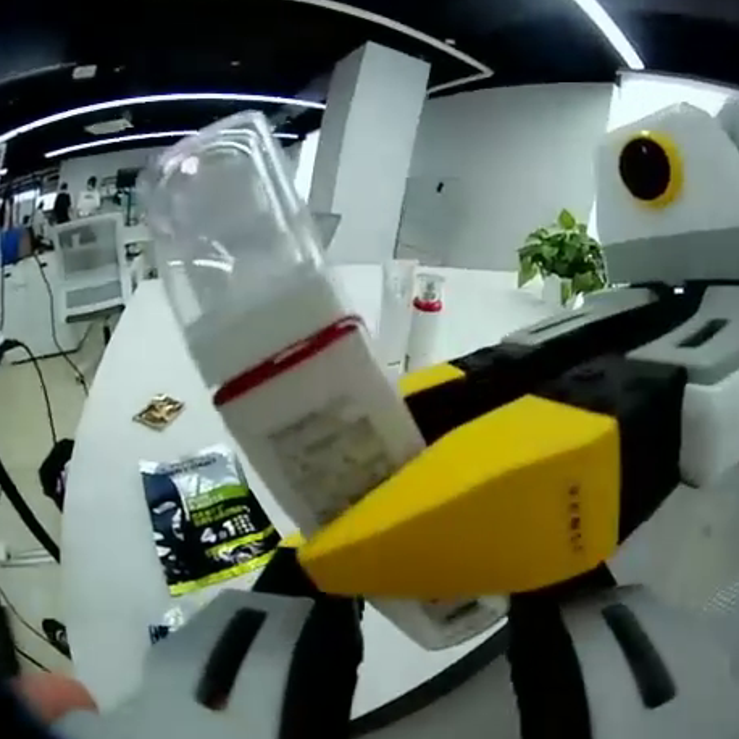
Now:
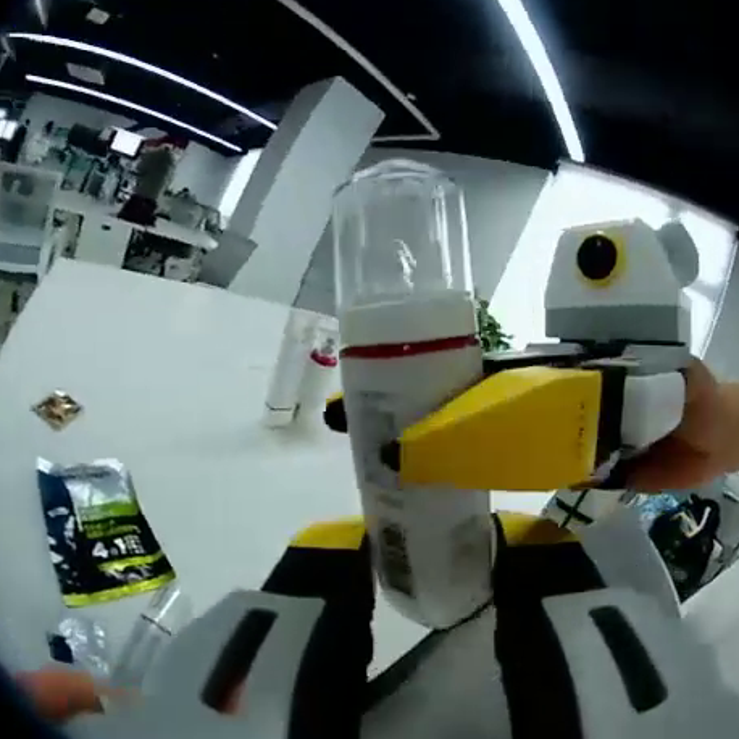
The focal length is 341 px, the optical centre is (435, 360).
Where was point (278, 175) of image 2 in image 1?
[342, 147]
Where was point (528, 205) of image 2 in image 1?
[600, 123]
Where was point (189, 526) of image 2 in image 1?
hidden
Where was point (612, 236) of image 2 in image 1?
moved
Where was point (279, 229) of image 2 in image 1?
[361, 197]
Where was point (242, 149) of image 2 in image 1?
[299, 135]
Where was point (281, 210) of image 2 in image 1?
[357, 178]
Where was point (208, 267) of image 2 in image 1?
hidden
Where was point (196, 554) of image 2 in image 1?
hidden
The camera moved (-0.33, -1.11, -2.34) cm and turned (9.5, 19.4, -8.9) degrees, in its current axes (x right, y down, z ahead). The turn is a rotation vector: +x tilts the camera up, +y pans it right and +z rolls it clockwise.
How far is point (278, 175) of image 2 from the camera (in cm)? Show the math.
Same point in image 1: (342, 147)
Lens distortion: too large to triangulate
Depth: about 238.9 cm
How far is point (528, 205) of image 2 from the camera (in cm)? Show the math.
Same point in image 1: (600, 123)
Lens distortion: too large to triangulate
Depth: about 274.2 cm
